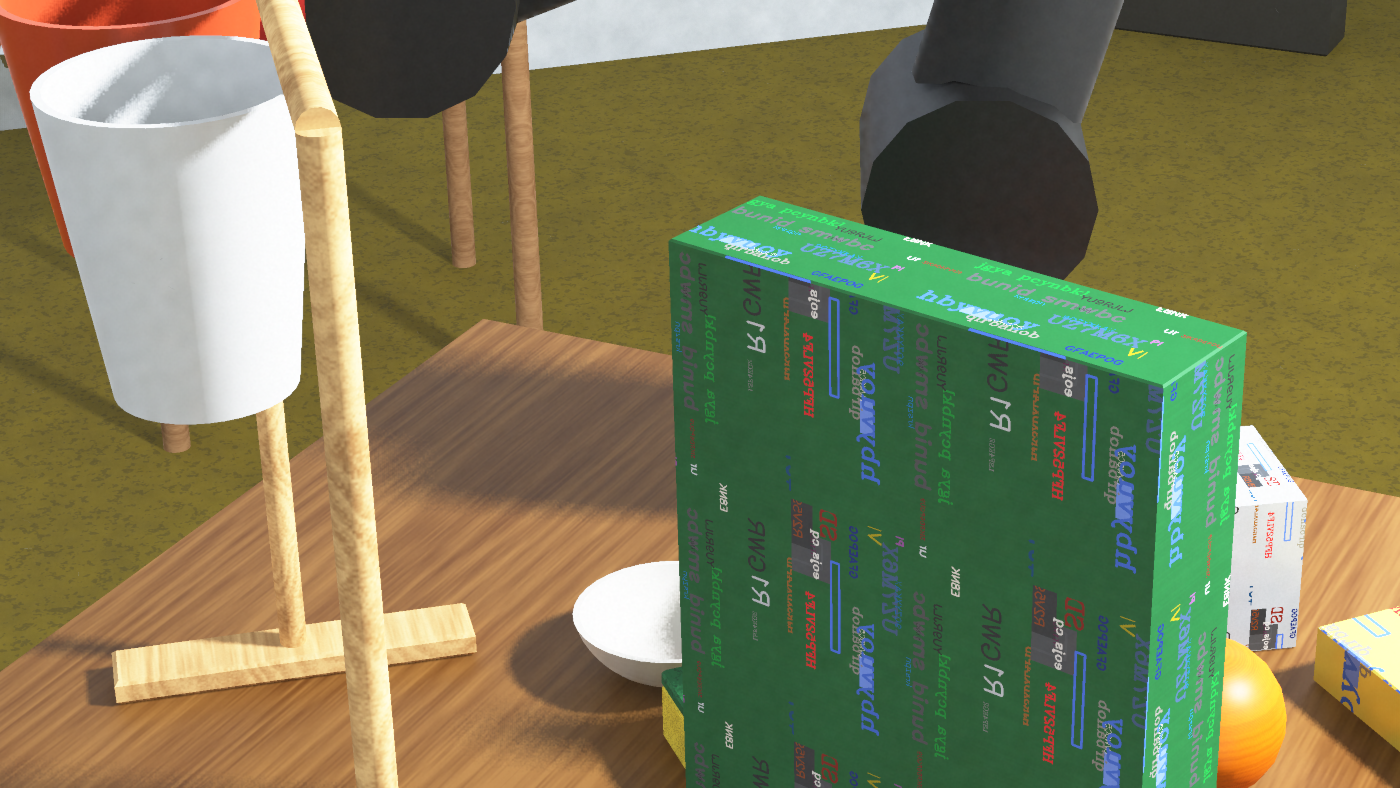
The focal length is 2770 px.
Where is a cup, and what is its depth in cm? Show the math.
Pixel: (182, 220)
Opposite edges: (141, 40), (246, 415)
Apparent size = √((246 - 141)² + (415 - 40)²) = 389 px
Physical size ≈ 11.7 cm
Distance = focal length · physical size / apparent size = 2770 · 11.7 / 389 = 83.3 cm
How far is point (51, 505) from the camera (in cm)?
277.3
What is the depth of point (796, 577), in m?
0.996
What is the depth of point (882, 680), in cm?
98.6
